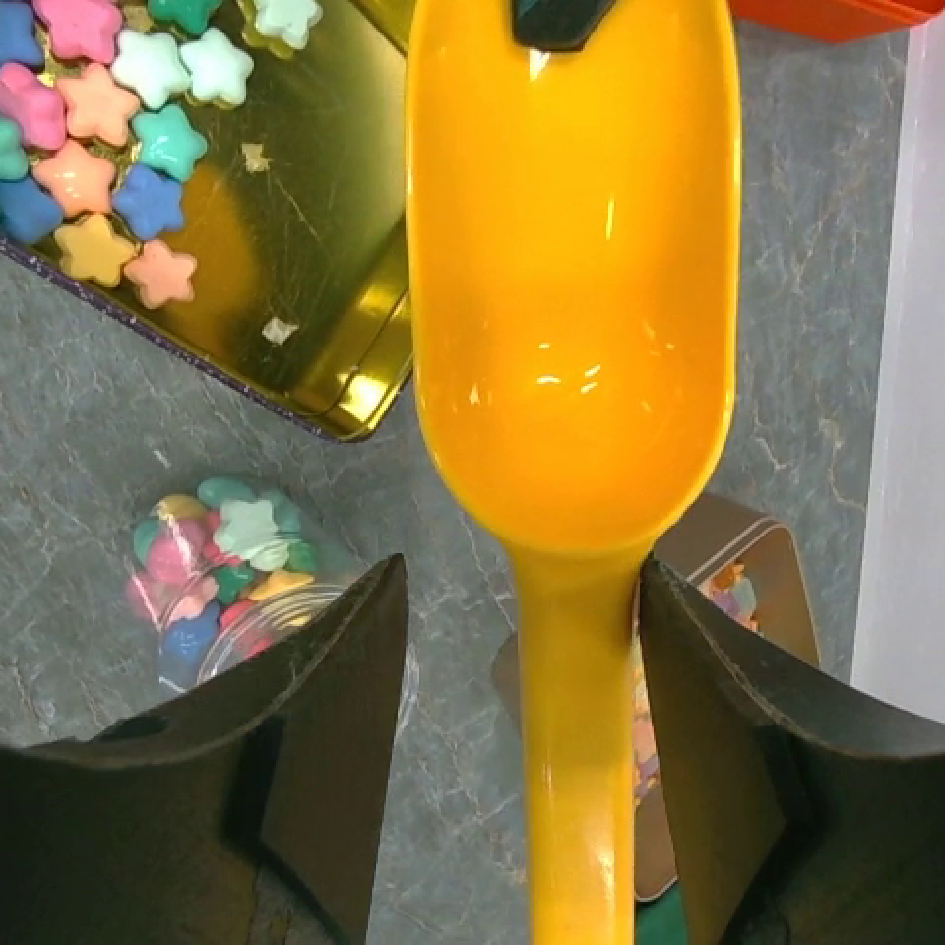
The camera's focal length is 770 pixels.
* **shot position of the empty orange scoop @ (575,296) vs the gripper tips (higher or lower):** Higher
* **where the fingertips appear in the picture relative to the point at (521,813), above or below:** Above
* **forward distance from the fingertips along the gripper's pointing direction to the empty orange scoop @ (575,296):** 0.041 meters
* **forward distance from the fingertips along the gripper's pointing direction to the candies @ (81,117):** 0.163 meters
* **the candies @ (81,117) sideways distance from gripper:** 0.141 meters left
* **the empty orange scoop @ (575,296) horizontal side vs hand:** Right
